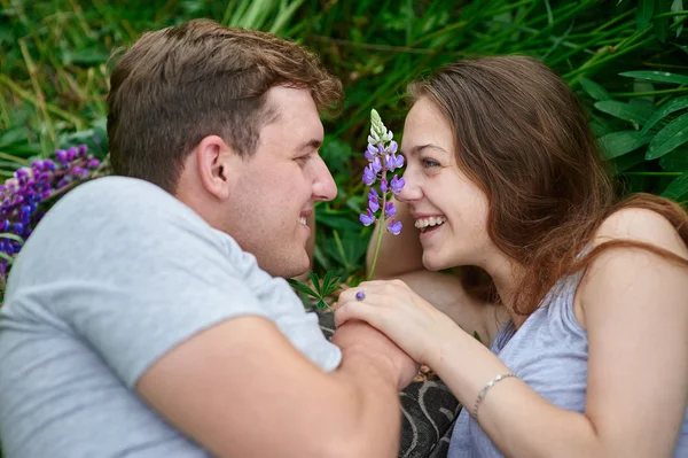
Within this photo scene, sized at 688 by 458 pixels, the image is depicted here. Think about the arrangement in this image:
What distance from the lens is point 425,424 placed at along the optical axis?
77.5 inches

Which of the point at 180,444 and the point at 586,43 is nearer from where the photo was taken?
the point at 180,444

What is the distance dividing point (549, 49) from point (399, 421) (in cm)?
159

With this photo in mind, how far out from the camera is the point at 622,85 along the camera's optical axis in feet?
8.18

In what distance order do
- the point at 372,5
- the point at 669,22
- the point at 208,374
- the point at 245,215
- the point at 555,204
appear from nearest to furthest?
1. the point at 208,374
2. the point at 245,215
3. the point at 555,204
4. the point at 669,22
5. the point at 372,5

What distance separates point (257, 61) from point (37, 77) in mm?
2223

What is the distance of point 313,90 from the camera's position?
181 centimetres

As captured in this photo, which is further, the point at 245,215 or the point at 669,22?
the point at 669,22

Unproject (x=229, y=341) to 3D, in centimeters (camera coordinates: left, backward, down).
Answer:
(17, -115, 17)

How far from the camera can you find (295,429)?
115 centimetres

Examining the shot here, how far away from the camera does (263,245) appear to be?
1.68 m

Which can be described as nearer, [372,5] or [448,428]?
[448,428]

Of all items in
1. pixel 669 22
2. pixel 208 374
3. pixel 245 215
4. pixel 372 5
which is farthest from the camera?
pixel 372 5

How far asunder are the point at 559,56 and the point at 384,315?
1384 mm

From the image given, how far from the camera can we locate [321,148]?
9.46ft

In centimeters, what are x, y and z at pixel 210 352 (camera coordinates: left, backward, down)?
(20, -114, 19)

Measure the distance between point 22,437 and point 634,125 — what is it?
1.92 m

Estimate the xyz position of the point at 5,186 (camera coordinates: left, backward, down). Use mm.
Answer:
(1008, -2242, -126)

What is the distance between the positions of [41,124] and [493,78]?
194 cm

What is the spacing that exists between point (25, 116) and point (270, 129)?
194 cm

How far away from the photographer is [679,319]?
149cm

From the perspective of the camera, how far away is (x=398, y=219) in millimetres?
2408

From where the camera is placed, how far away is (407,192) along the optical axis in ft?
6.50
